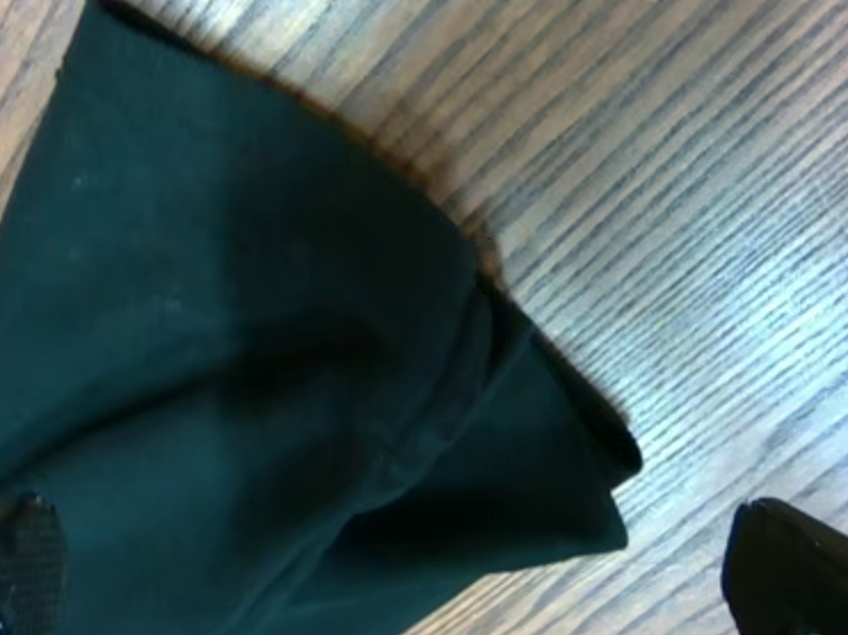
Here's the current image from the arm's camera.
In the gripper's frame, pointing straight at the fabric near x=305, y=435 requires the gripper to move down.
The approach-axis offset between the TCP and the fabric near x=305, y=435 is 7.9 cm.
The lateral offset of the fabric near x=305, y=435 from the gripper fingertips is 2.2 cm left.
